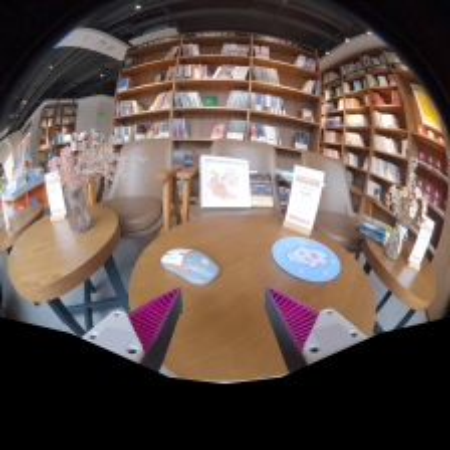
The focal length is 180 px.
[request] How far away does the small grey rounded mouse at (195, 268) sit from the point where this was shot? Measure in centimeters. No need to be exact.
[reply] 34
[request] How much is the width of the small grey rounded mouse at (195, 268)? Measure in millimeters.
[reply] 63
